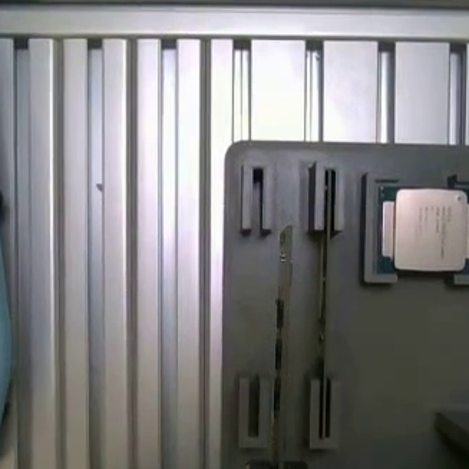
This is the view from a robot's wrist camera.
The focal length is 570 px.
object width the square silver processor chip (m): 0.043
